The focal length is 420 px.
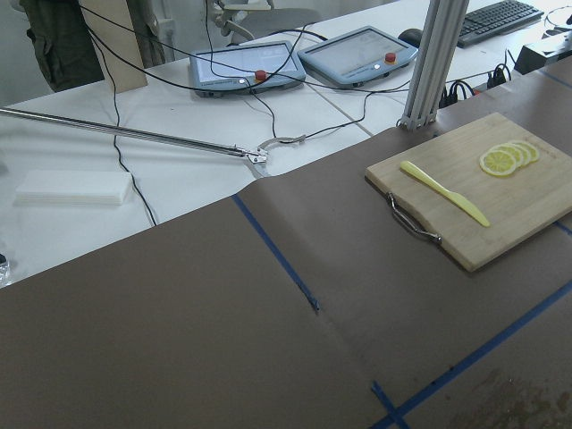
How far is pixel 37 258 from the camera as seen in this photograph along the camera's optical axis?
0.726 meters

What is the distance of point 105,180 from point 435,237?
2.088 ft

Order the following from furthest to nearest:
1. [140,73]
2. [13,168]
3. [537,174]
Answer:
[140,73], [13,168], [537,174]

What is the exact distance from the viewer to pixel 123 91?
1086 mm

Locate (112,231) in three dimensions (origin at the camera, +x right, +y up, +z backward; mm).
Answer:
(-322, -28, -770)

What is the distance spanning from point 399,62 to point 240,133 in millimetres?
506

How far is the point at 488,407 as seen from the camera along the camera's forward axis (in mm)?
454

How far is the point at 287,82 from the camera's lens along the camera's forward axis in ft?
3.551

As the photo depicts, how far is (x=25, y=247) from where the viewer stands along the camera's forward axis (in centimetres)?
74.1

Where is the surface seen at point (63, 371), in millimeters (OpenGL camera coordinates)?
(-258, -180, -481)

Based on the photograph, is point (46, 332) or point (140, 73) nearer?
point (46, 332)

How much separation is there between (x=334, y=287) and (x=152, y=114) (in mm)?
699

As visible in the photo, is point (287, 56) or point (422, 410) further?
point (287, 56)

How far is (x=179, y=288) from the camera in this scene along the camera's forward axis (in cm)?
56.0

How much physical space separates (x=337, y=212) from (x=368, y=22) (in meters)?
0.986

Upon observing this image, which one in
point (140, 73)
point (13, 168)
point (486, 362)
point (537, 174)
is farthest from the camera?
point (140, 73)

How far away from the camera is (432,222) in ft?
2.031

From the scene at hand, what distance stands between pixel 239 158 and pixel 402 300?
0.506 meters

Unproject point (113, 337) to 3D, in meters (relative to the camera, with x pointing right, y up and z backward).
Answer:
(-0.212, -0.148, -0.511)

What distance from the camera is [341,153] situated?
2.477ft

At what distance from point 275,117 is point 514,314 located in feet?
2.245

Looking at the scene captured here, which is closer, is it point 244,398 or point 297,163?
point 244,398

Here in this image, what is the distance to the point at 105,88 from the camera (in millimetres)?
1108
